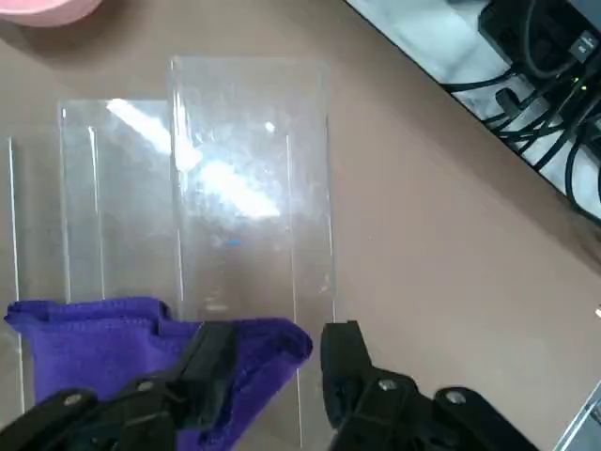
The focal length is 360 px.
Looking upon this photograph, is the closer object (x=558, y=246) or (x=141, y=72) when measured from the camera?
(x=141, y=72)

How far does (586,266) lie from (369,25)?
1.065 ft

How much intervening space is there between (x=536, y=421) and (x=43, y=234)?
49.4 cm

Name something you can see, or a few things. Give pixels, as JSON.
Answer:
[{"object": "clear rack", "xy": [239, 122]}]

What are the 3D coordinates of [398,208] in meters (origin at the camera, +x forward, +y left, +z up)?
(0.343, -0.090, 0.020)

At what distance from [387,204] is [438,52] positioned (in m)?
0.156

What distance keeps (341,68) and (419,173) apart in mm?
123

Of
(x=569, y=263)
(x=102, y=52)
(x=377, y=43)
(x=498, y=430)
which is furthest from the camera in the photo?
(x=569, y=263)

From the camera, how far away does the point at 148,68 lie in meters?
0.315

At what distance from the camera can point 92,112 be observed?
1.013ft

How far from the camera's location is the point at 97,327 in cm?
21.0

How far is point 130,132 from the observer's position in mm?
313

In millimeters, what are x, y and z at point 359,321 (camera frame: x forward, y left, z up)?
(339, -52, -86)

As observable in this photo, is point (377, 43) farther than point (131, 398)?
Yes

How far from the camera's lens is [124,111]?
0.312 meters

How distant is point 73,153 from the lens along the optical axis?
30.7 centimetres

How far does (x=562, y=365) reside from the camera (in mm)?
366

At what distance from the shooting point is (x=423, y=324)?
34.7cm
